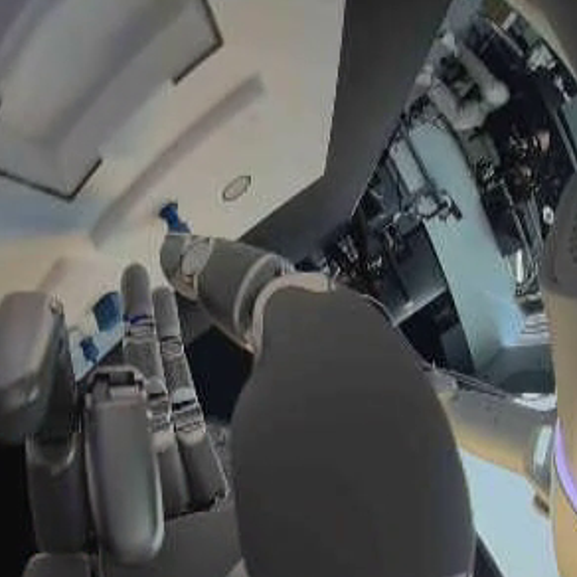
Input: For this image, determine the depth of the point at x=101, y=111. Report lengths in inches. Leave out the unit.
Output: 2.5
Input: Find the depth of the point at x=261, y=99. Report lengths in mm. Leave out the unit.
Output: 129
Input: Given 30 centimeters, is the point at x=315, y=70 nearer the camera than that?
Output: yes
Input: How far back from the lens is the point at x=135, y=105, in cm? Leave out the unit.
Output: 7.1
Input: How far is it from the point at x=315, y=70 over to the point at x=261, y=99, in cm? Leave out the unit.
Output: 3.5
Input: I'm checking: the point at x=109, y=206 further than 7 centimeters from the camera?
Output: yes
